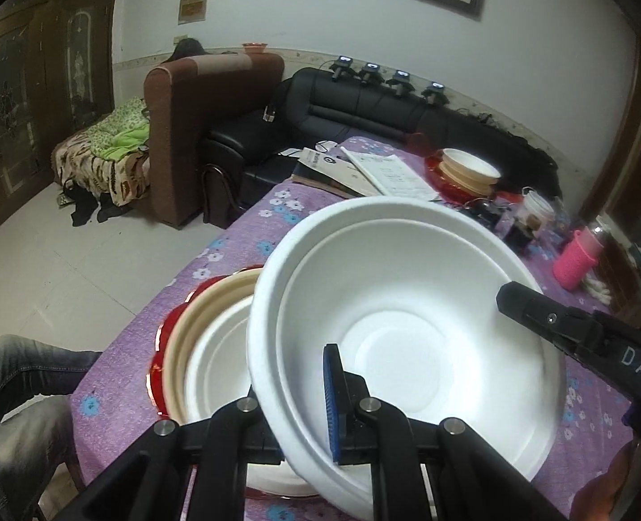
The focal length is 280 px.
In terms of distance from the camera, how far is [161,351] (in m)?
0.173

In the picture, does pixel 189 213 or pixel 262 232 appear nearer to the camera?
pixel 262 232

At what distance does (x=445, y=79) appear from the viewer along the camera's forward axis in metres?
1.278

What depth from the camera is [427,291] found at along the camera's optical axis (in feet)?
0.497

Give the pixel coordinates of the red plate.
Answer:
[160,347]

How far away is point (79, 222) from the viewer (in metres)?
1.291

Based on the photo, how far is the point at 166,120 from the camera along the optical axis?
0.958 m

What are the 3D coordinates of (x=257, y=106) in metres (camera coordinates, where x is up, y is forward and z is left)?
(0.949, 1.465, 0.369)

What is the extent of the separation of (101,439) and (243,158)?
1.230m

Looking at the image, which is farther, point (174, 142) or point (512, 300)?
point (174, 142)

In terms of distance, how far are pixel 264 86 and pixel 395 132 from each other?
837mm

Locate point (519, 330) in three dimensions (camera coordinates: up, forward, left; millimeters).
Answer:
(-37, 121, -112)

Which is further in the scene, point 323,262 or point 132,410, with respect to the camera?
point 132,410

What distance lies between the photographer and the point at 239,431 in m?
0.063

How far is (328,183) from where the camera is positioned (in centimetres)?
45.8

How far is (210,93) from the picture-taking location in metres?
1.072

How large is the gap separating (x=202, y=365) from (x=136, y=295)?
3.965 ft

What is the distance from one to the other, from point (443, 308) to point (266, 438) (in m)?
0.126
